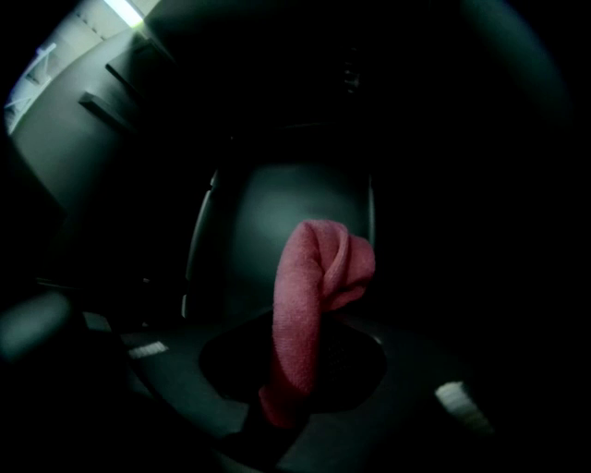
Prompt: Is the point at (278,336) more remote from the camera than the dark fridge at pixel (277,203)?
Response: No.

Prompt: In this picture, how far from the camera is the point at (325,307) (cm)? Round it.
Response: I'd estimate 9 centimetres.

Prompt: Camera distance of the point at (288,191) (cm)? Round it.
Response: That's 20 centimetres.

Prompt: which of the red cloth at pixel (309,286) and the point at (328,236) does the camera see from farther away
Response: Probably the point at (328,236).

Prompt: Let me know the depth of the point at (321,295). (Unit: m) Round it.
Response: About 0.08 metres from the camera.

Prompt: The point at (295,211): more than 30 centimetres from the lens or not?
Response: No.

